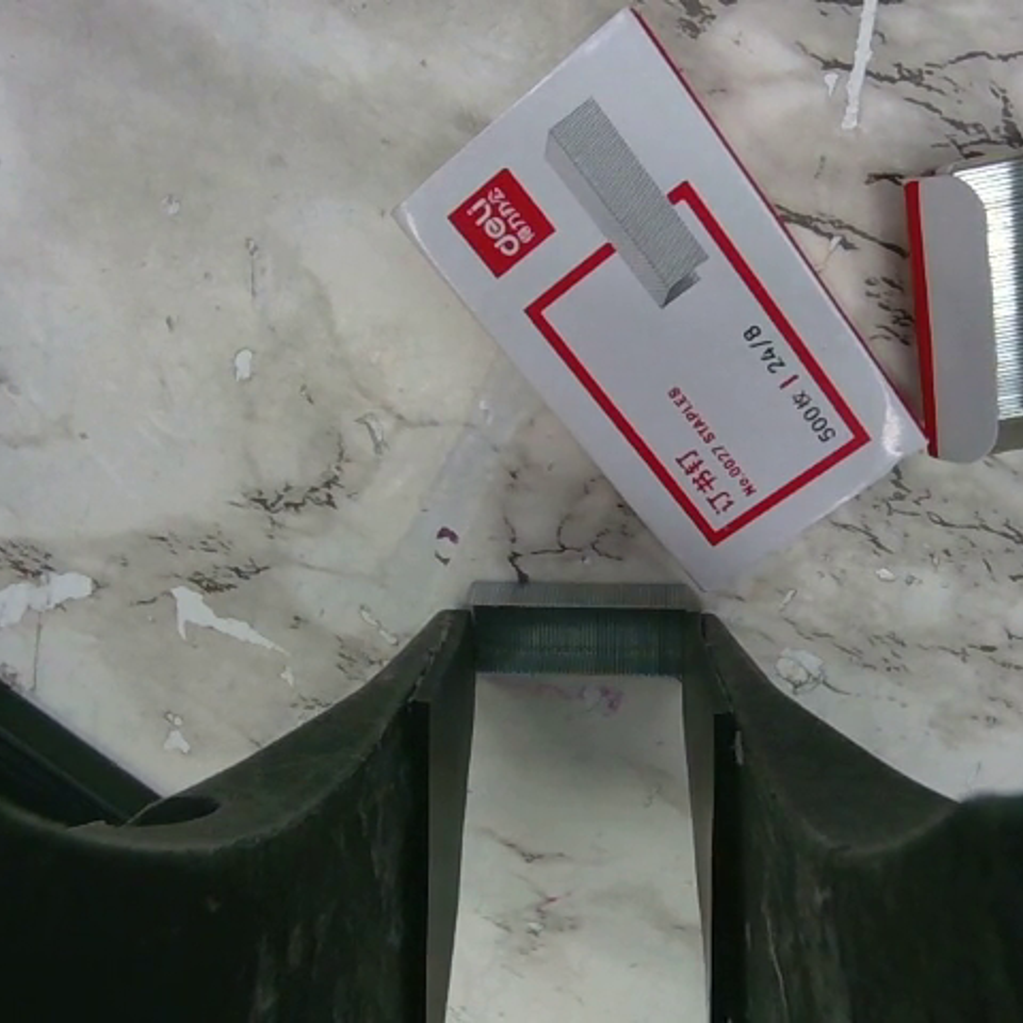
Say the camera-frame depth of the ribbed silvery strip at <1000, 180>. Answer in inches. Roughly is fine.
5 inches

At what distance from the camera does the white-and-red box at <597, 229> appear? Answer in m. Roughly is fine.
0.12 metres

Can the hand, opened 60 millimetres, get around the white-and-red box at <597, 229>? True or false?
True

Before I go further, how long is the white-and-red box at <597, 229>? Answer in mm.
68 millimetres

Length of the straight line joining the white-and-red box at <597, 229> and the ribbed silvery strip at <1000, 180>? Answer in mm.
52 millimetres

